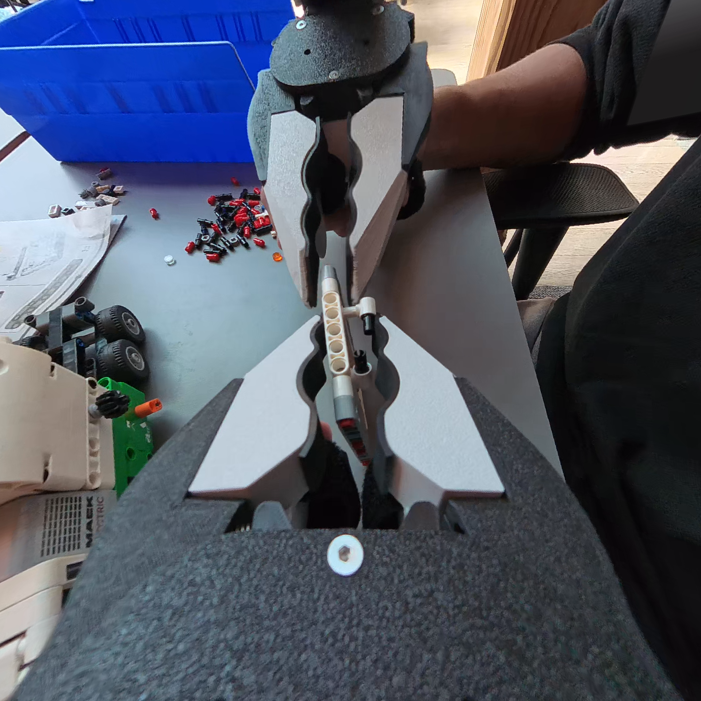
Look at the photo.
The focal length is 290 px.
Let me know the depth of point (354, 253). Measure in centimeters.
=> about 12.9 centimetres
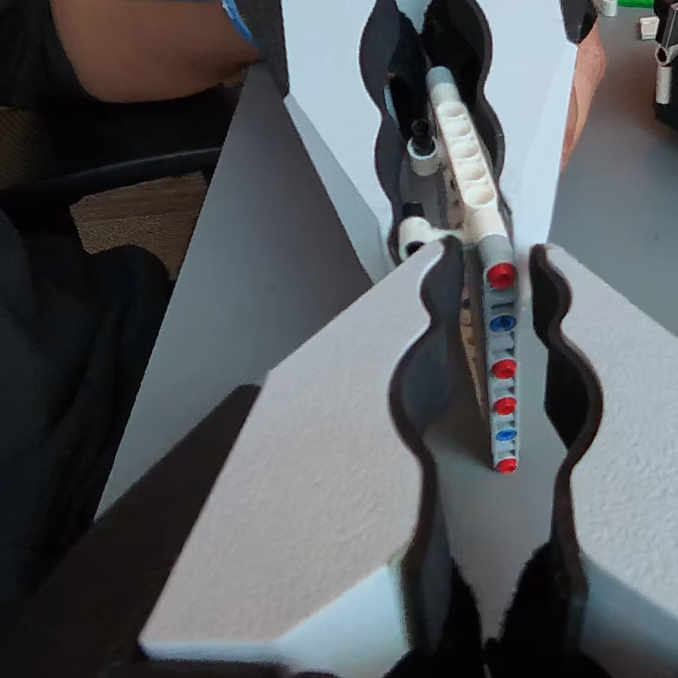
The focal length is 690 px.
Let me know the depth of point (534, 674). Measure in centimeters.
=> about 16.4 centimetres
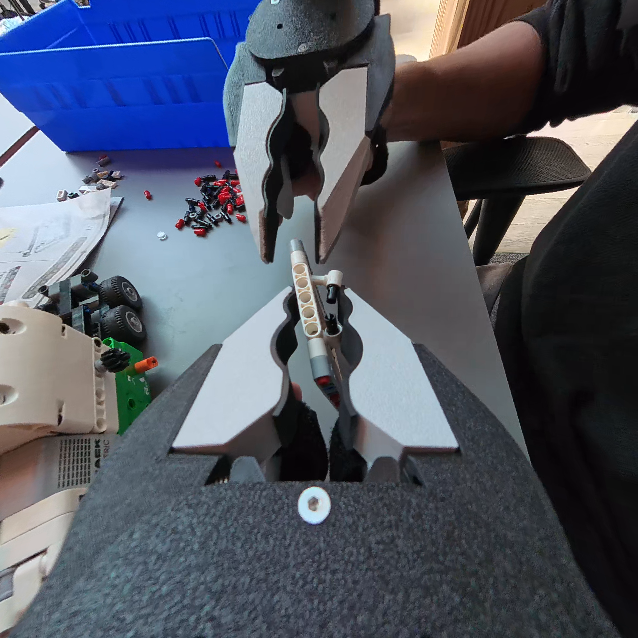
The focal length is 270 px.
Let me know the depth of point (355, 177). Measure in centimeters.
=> about 13.5 centimetres
